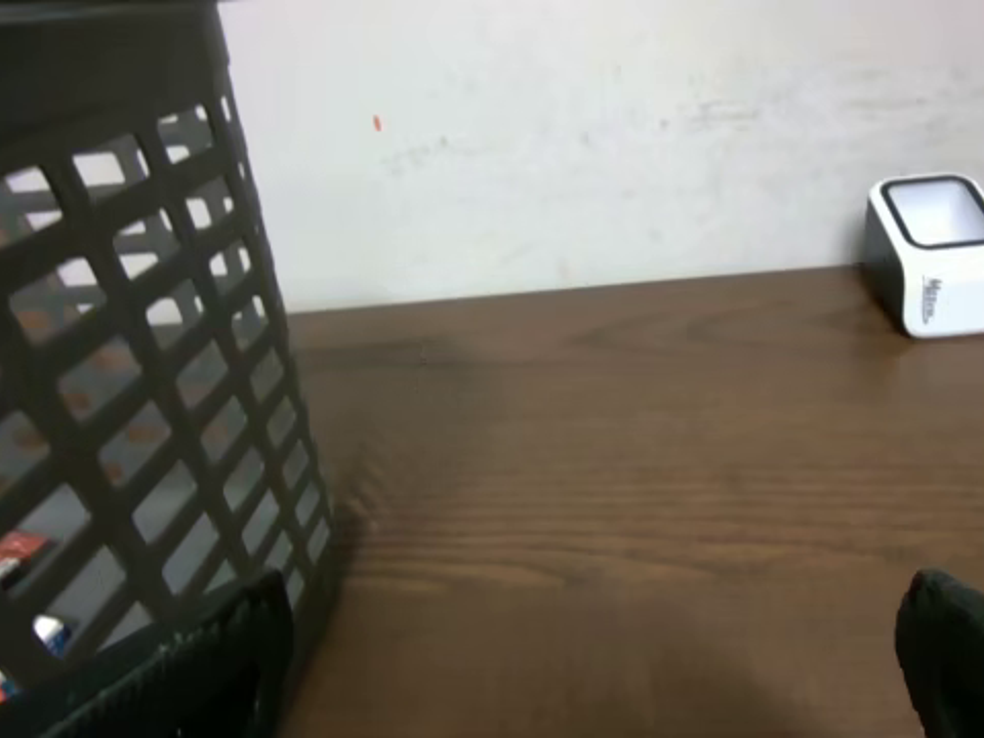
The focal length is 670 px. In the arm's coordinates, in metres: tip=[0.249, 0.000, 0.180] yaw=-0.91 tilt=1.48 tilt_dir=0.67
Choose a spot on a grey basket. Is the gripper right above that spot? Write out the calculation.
Grey basket: at (126, 447)
Where the gripper would land: below the image
Error right in the image ≈ -0.134 m
Error up in the image ≈ 0.082 m
Image right, in the arm's axes = (cos(yaw), sin(yaw)) = (cos(-0.91), sin(-0.91)) = (0.614, -0.790)
Image up, in the arm's axes = (-sin(yaw), cos(yaw)) = (0.790, 0.614)
Move = error right · image right + error up · image up = -0.134 · (0.614, -0.790) + 0.082 · (0.790, 0.614) = (-0.017, 0.156) m
New position = tip + move = (0.249, 0.000) + (-0.017, 0.156) = (0.232, 0.156) m
Length of the move = √((-0.017)² + 0.156²) = 0.157 m
Lined up (within 0.02 m)? 0.157 ≥ 0.02, so no
